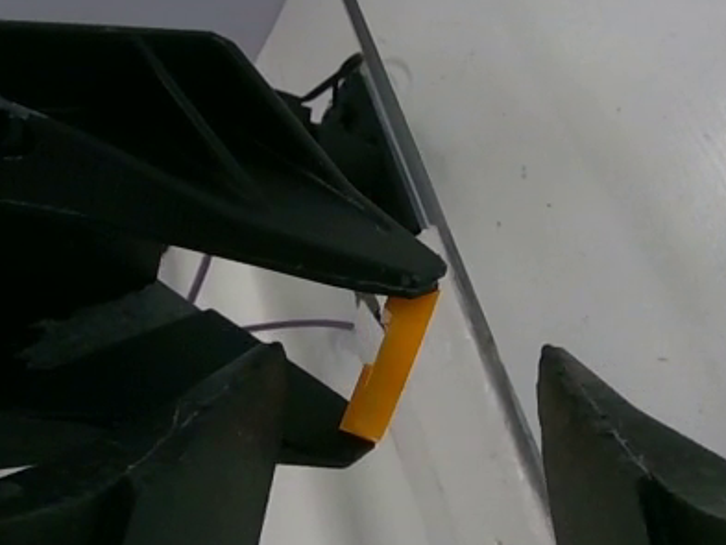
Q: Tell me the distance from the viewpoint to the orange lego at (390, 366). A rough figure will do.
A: Approx. 6in.
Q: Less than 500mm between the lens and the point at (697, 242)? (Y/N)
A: Y.
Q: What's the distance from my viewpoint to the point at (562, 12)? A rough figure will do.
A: Approx. 18in.
